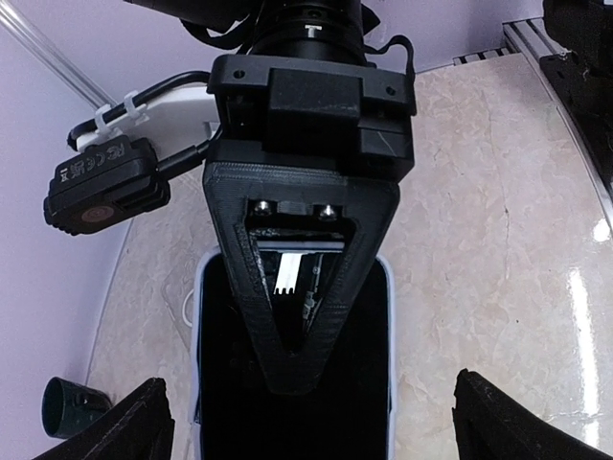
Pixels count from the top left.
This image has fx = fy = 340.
deeper object, the surface at (184, 298) vs the surface at (390, 399): The surface at (184, 298).
deeper object, the surface at (49, 384) vs the surface at (285, 393): The surface at (49, 384).
deeper object, the surface at (176, 343) vs the surface at (520, 257): The surface at (176, 343).
Distance (the surface at (49, 384), the surface at (285, 393)): 18.6in.
camera range to the surface at (313, 191): 4.3in.
the surface at (390, 399) / the surface at (176, 343) distance: 13.7in.
